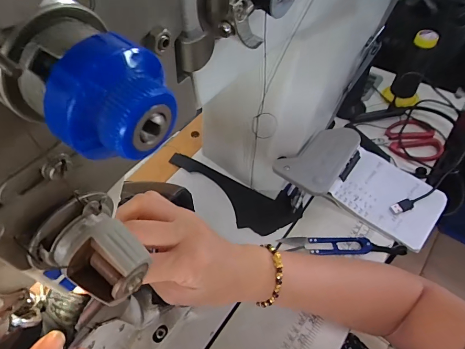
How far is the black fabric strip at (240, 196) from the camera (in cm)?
46.7
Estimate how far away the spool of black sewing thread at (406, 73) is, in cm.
52.7
